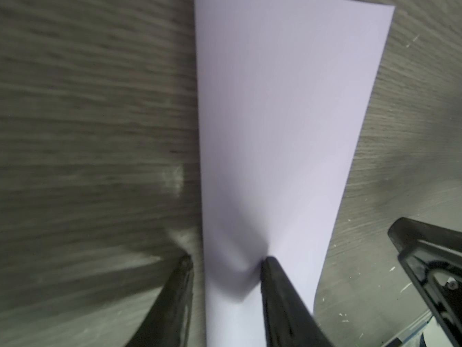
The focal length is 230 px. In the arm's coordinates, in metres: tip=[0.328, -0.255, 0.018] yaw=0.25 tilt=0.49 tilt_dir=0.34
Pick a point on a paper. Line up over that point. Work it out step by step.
Paper: at (291, 43)
Spot straight below the gripper: (222, 273)
Offset right in the image ≈ 0.026 m
Offset up in the image ≈ 0.081 m
Image right, in the arm's axes = (cos(yaw), sin(yaw)) = (cos(0.25), sin(0.25)) = (0.969, 0.247)
Image up, in the arm's axes = (-sin(yaw), cos(yaw)) = (-0.247, 0.969)
Move = offset right × image right + offset up × image up = 0.026 × (0.969, 0.247) + 0.081 × (-0.247, 0.969) = (0.005, 0.085) m
New position = tip + move = (0.328, -0.255) + (0.005, 0.085) = (0.333, -0.170) m
Length of the move = √(0.005² + 0.085²) = 0.085 m
Lined up to begin with (within 0.02 m)? 0.085 ≥ 0.02, so no
